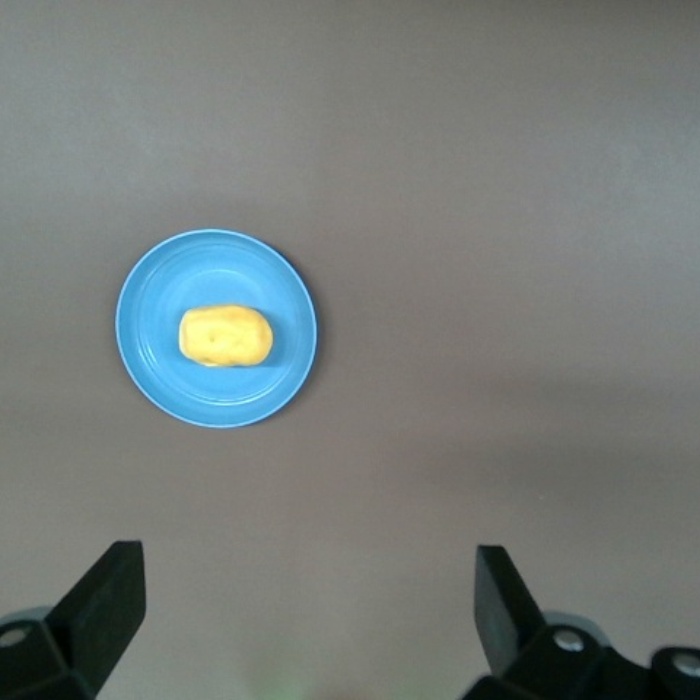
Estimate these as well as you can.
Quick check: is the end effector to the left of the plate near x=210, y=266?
No
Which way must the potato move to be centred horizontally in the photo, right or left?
Right
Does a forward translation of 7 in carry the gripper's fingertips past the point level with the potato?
No
